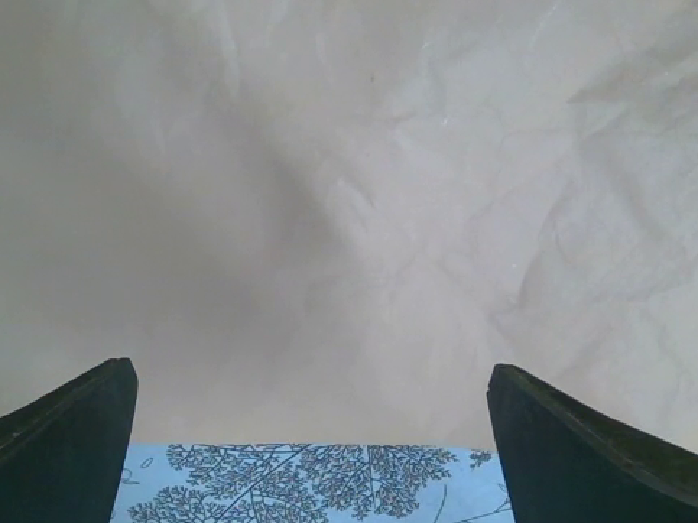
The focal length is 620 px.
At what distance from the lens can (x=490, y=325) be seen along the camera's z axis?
0.24m

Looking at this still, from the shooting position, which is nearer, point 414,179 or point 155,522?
point 414,179

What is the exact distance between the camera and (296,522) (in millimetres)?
259

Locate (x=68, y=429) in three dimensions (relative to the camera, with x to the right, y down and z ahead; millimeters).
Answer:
(-50, 30, 106)

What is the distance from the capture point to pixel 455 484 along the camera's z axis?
264 millimetres

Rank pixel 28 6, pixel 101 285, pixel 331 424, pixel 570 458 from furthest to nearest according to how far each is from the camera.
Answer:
pixel 331 424, pixel 101 285, pixel 28 6, pixel 570 458

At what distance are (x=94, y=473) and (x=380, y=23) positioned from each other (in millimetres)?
155

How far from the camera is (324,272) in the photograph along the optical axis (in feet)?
0.74

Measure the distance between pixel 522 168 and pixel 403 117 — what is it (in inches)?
1.82

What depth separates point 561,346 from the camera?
24.7 centimetres

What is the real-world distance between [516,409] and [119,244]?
145mm

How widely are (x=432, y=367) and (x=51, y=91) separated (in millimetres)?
166

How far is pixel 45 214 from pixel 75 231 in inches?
0.44

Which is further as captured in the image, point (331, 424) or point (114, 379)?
point (331, 424)

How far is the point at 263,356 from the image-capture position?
232 millimetres

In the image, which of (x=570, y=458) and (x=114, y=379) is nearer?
(x=570, y=458)

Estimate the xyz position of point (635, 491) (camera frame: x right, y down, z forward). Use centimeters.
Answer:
(3.8, 3.0, 8.1)

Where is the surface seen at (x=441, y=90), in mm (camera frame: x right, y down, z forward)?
(30, -56, 210)

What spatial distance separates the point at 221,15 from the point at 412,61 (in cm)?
6.2

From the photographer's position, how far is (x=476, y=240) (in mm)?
228

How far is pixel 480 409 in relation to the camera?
0.25 metres

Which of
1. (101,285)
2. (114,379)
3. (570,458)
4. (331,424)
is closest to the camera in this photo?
(570,458)

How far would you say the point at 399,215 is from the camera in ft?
0.73
